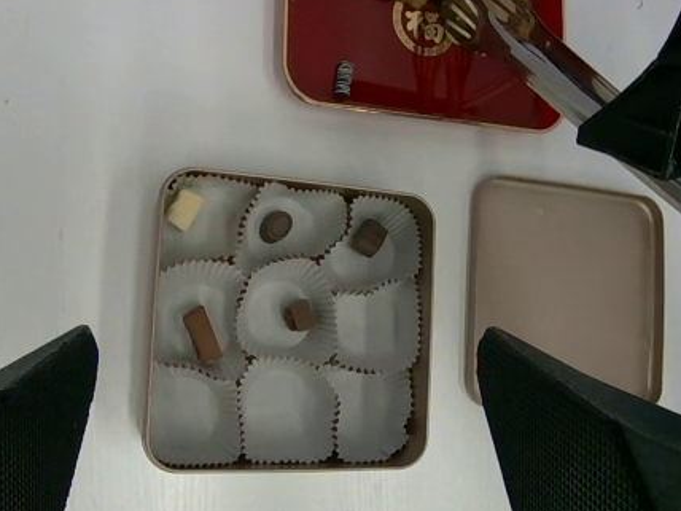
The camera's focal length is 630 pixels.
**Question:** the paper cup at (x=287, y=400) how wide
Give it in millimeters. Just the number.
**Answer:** 63

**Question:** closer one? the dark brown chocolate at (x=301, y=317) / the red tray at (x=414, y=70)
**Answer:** dark brown chocolate

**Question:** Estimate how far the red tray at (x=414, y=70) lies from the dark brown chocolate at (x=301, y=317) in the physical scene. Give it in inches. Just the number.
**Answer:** 8.5

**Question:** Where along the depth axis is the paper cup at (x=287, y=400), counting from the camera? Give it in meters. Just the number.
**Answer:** 0.414

